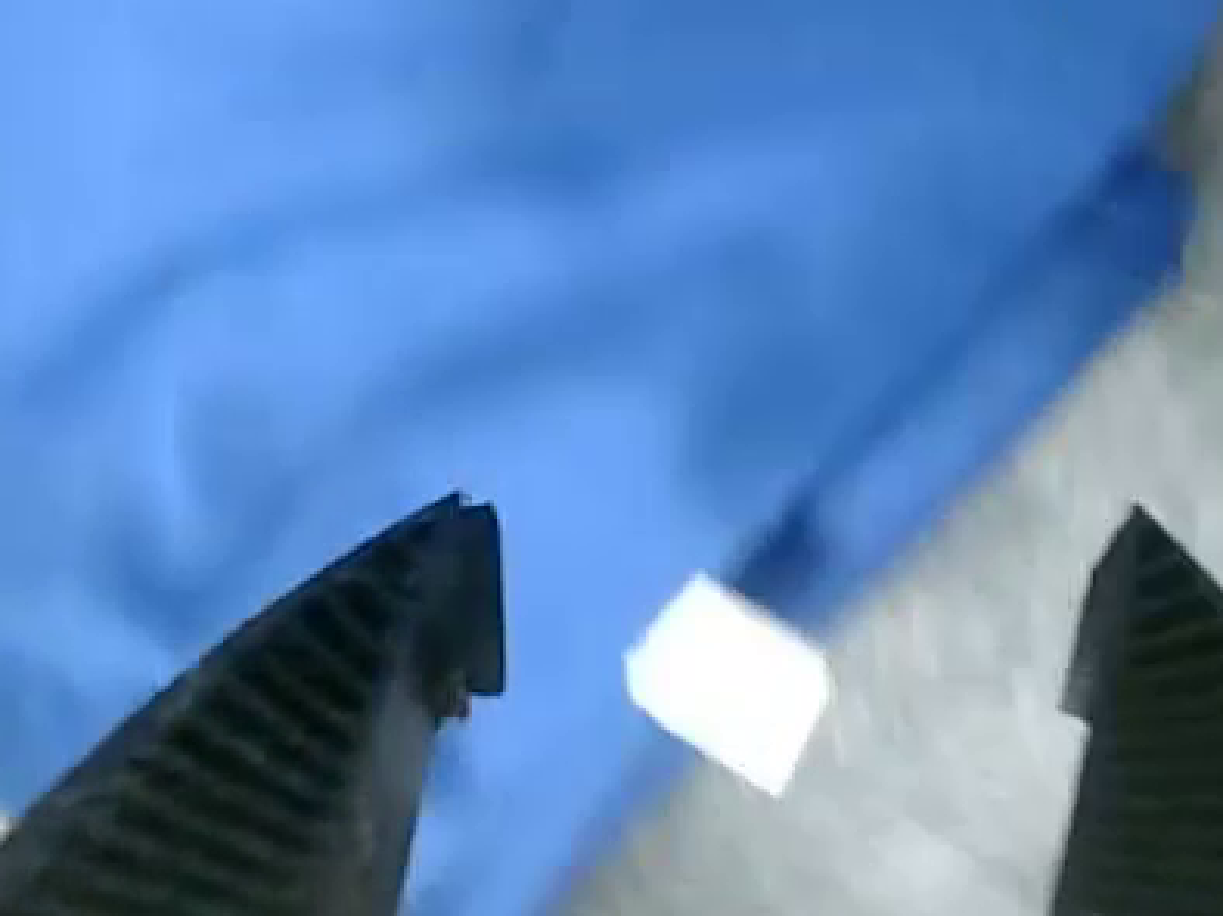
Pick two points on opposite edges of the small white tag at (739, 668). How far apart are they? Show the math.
Real span ≈ 1.6 cm
Edge pixels: (692, 742), (771, 620)
Apparent span = √((771 - 692)² + (742 - 620)²) = 145 px
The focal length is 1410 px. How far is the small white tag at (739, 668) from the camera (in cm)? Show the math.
Distance = focal length · real span / apparent span = 1410 · 1.6 / 145 = 15.6 cm
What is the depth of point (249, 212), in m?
0.176
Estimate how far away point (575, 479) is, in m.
0.161
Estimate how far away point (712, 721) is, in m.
0.149
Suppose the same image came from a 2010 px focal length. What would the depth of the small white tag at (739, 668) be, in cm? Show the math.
Distance = focal length · real span / apparent span = 2010 · 1.6 / 145 = 22.2 cm
